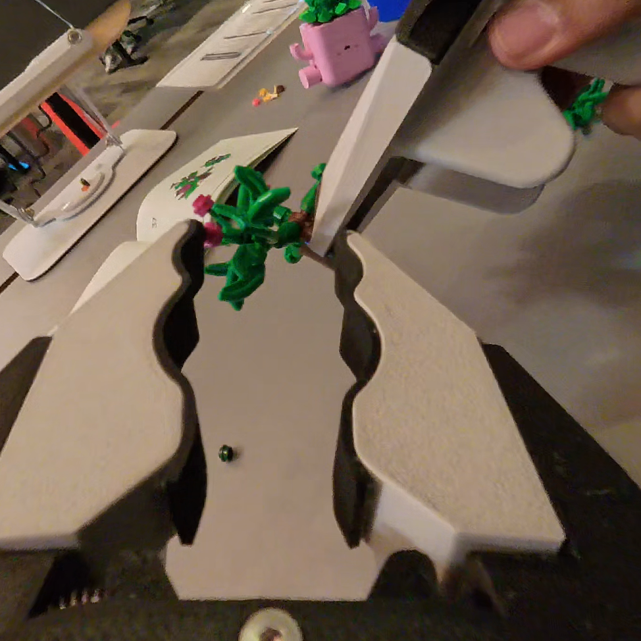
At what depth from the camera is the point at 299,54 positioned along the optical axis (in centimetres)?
41.0

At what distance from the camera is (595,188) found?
0.247 meters

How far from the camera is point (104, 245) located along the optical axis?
48.1cm

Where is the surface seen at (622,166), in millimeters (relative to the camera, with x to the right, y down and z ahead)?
(135, -71, 246)

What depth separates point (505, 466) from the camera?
0.076 meters

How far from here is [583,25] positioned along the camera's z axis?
13.8 centimetres

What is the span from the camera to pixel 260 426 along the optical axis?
256 mm

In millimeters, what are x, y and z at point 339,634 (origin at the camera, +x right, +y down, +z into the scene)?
(1, 30, 54)

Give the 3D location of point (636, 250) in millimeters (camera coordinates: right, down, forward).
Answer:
(124, -29, 219)

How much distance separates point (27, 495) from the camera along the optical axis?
0.067 meters

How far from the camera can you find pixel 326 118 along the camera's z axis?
0.417m

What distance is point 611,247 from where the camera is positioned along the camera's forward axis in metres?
0.225
